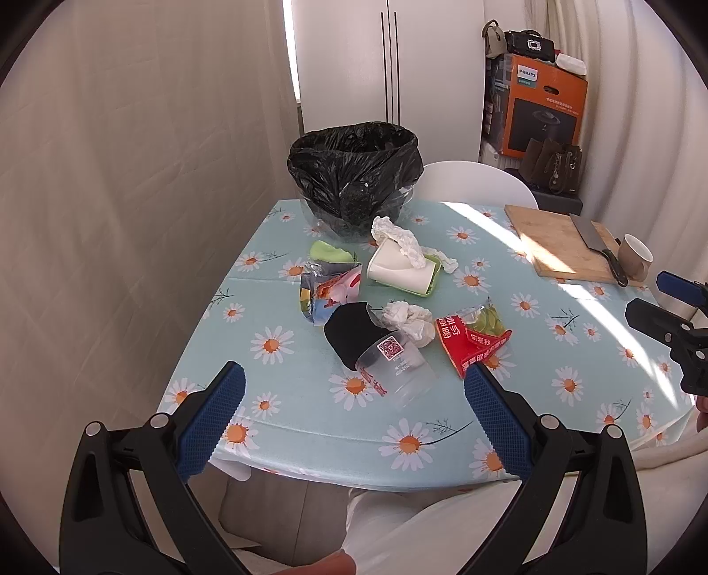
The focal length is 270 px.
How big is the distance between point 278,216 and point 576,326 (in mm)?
662

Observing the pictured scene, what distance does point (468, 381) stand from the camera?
104 mm

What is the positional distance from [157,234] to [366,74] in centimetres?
124.5

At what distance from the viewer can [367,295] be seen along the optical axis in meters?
0.42

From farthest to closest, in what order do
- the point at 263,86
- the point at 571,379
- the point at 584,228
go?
1. the point at 263,86
2. the point at 584,228
3. the point at 571,379

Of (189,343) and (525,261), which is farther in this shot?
(525,261)

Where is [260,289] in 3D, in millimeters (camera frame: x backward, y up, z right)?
(-448, -2, -158)

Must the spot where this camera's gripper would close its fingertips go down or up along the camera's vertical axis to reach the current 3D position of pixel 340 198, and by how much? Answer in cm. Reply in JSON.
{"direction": "up", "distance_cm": 18.0}

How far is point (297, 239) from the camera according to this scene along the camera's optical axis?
54.6 centimetres

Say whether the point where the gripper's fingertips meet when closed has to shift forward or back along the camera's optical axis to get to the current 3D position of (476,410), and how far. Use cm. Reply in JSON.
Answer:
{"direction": "back", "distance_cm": 3.7}

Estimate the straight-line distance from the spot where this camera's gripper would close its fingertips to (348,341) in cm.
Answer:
18.1

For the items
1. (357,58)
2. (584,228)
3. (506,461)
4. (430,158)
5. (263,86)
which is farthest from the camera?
(430,158)

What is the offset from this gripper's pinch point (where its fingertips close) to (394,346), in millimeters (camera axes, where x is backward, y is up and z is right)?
(-145, -26, 43)

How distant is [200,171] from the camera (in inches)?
24.36

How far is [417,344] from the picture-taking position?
1.096ft

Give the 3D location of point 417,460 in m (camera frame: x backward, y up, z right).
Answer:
(-0.245, -0.186, 0.069)

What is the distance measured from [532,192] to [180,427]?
125.8 cm

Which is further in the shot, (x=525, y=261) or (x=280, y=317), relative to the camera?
(x=525, y=261)

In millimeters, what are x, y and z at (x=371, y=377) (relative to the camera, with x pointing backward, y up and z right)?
(-276, -94, 20)

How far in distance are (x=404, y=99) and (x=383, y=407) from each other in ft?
4.69

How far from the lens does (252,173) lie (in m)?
0.90

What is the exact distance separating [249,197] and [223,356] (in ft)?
2.38

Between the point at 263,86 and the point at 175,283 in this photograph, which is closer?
the point at 175,283

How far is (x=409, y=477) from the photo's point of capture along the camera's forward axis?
9.09 inches

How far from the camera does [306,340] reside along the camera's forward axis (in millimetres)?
369

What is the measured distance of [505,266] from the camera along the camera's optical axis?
0.45 m

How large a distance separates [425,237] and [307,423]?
0.40 metres
